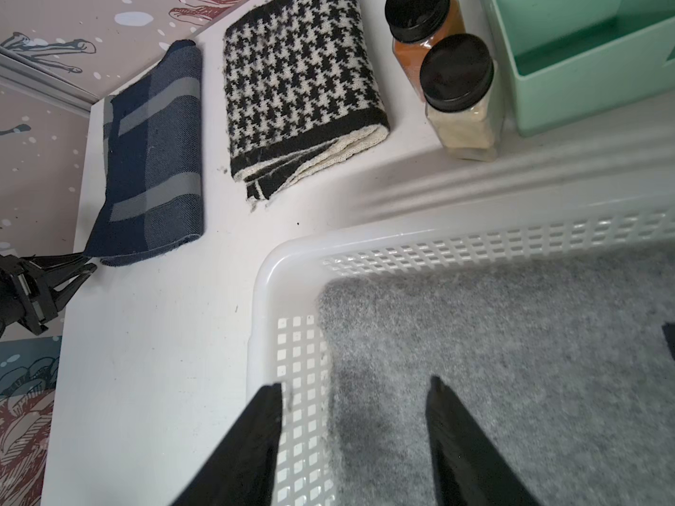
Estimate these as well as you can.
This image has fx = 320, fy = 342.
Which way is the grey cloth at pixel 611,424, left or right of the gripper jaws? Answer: right
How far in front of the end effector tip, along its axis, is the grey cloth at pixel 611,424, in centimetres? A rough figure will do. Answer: approximately 5 centimetres
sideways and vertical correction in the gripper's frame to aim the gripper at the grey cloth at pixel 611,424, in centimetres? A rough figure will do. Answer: right: 14 centimetres and down: 8 centimetres
